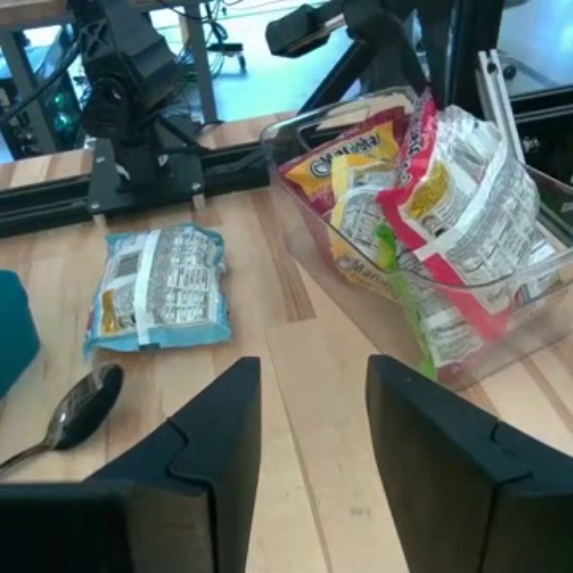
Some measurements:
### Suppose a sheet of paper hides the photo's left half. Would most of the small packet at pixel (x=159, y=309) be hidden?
Yes

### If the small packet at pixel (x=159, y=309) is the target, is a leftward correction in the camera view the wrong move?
No

